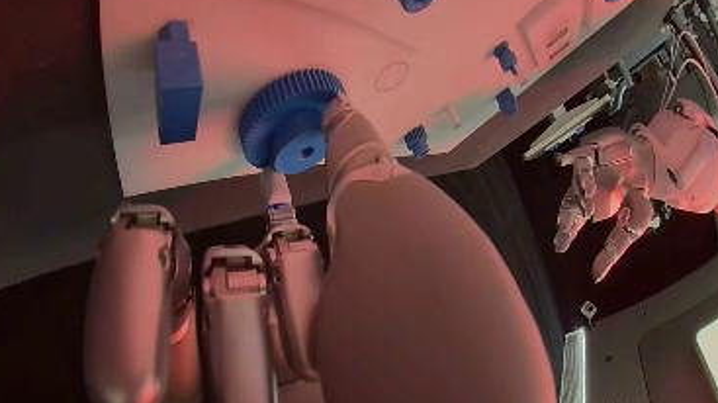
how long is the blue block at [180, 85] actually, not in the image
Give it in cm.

Approx. 3.0 cm.

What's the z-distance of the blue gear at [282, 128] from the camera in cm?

Approx. 11.6 cm.

